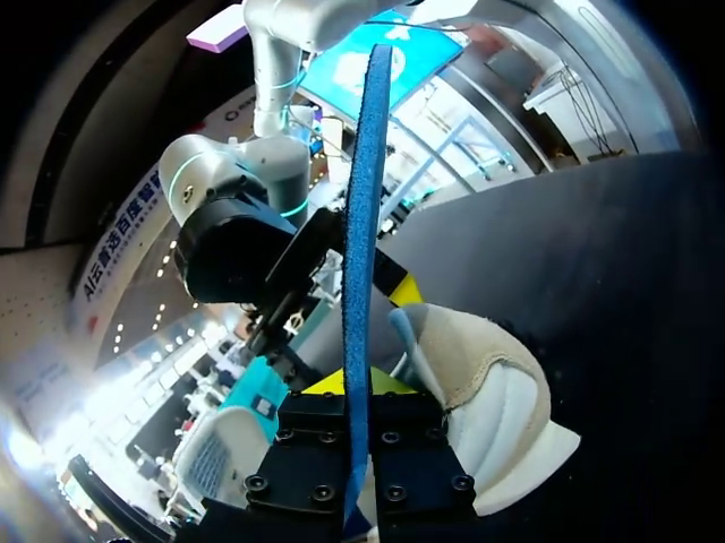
If I'm looking through this camera, how far away is the spot at (359, 264)? -> 2.7 inches
How far off is the spot at (527, 171) from the spot at (262, 328)? -> 87.3 inches
At what distance from the camera does the spot at (527, 171) appear? -> 60.0 inches
Tell me the distance from the viewpoint to the spot at (168, 253). -> 188.3 inches
Which is closest to the camera between the spot at (412, 268) and the spot at (560, 286)? -> the spot at (560, 286)
the depth at the spot at (239, 128)? -> 167.8 inches
Find the depth of the spot at (262, 328). -> 7.0 inches
